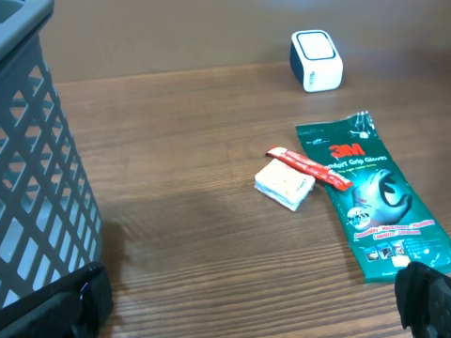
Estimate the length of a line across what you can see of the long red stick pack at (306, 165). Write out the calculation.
Physical size ≈ 14.1 cm
Endpoints: (272, 149), (350, 186)
Apparent size = √((350 - 272)² + (186 - 149)²) = 86 px
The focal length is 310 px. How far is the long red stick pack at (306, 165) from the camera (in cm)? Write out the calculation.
Depth = focal length × physical size / apparent size = 310 × 14.1 / 86 = 50.8 cm
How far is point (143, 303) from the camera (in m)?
0.339
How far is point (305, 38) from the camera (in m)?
0.654
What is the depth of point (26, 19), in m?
0.195
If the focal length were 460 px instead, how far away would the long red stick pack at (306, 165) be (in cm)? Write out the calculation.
Depth = focal length × physical size / apparent size = 460 × 14.1 / 86 = 75.4 cm
